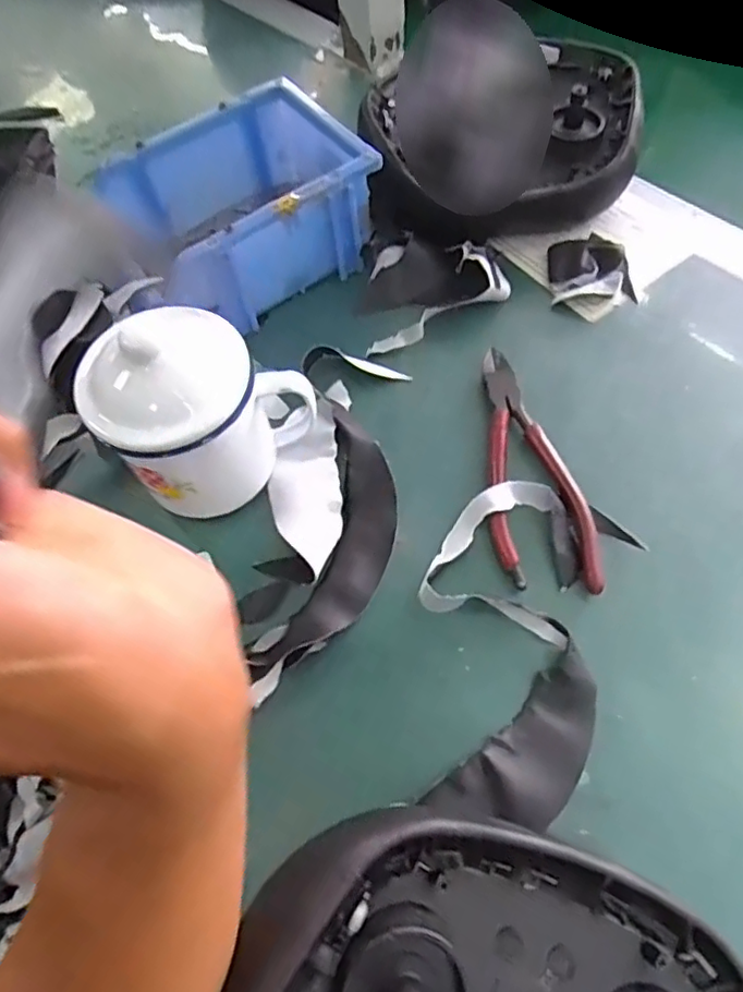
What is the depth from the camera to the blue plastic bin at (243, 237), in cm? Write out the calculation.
Edge pixels: (163, 290), (382, 160)
Physical span parallel to the image plane ~ 16.9 cm
Span in the image = sqrt((382 - 163)**2 + (290 - 160)**2) = 255 px
Focal length ~ 650 px
Depth = focal length * physical span / span in the image = 650 * 16.9 / 255 = 43.1 cm
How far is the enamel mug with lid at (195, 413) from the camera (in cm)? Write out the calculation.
Edge pixels: (93, 341), (270, 480)
Physical span parallel to the image plane ~ 11.8 cm
Span in the image = sqrt((270 - 93)**2 + (480 - 341)**2) = 225 px
Depth = focal length * physical span / span in the image = 650 * 11.8 / 225 = 34.1 cm
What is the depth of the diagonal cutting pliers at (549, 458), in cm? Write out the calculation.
Edge pixels: (487, 352), (518, 572)
Physical span parallel to the image plane ~ 12.6 cm
Span in the image = sqrt((518 - 487)**2 + (572 - 352)**2) = 222 px
Depth = focal length * physical span / span in the image = 650 * 12.6 / 222 = 36.9 cm
